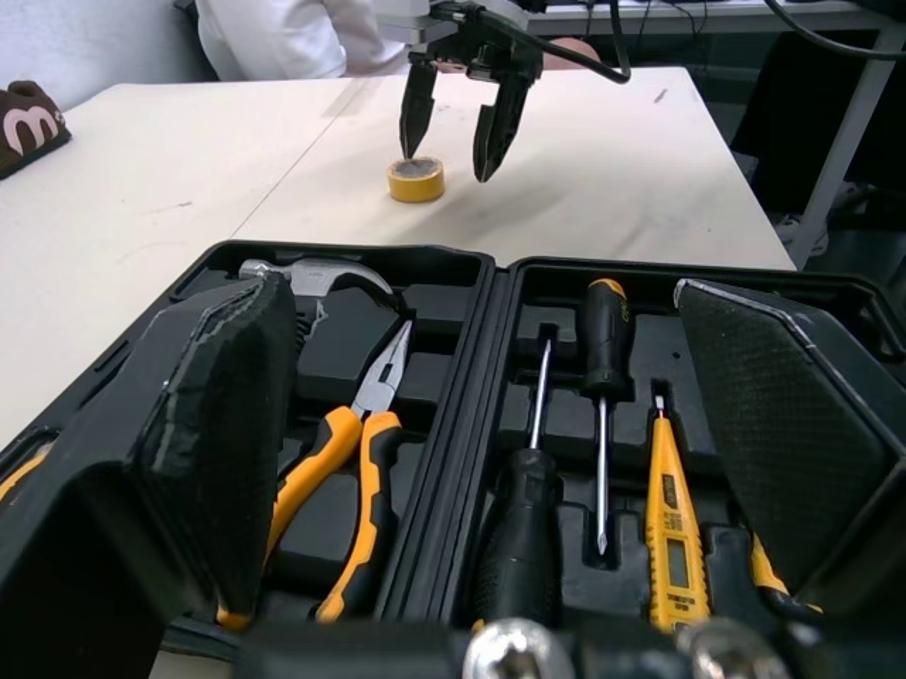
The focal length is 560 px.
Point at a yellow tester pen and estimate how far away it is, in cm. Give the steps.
Location: (671, 526)
Endpoints: (647, 515), (694, 512)
Apparent size = sqrt((694 - 647)^2 + (515 - 512)^2) = 47 px
True size ≈ 1.6 cm
Depth = focal length * true size / apparent size = 560 * 1.6 / 47 = 19.1 cm
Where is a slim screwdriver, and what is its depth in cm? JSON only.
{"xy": [605, 321], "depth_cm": 26.5}
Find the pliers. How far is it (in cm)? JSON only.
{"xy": [370, 423], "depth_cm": 22.8}
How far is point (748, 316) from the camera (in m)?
0.08
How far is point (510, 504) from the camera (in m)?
0.20
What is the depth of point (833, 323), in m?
0.07
